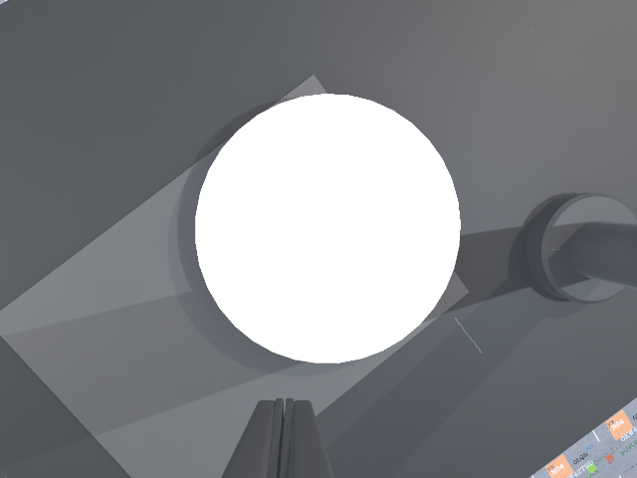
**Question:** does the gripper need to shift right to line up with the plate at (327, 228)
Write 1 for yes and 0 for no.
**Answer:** 1

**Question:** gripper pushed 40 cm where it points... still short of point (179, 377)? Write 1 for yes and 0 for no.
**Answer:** 0

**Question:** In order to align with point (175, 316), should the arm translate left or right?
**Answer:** I'm going with left.

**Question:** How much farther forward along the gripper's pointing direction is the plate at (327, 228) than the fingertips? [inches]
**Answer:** Something like 8.6 in.

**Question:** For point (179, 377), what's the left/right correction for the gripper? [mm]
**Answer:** Probably 92 mm to the left.

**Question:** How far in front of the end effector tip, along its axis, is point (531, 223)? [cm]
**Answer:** Approximately 25.0 cm.

